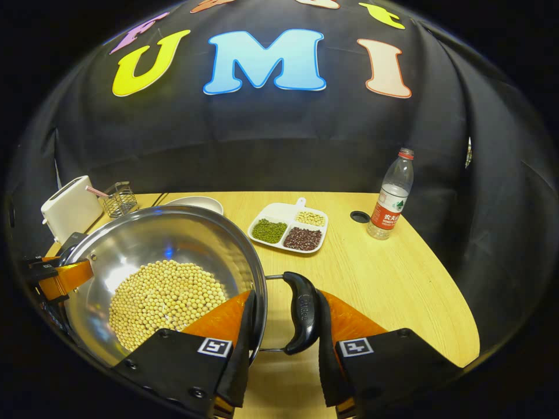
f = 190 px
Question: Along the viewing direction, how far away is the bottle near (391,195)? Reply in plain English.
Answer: The camera depth at the bottle near (391,195) is 33.0 cm.

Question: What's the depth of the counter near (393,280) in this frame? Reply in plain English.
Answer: The camera sees the counter near (393,280) at a depth of 28.3 cm.

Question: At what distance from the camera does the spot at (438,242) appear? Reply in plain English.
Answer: The distance from the camera to the spot at (438,242) is 61.2 cm.

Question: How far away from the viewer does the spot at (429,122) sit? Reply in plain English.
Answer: The spot at (429,122) is at a depth of 43.5 cm.

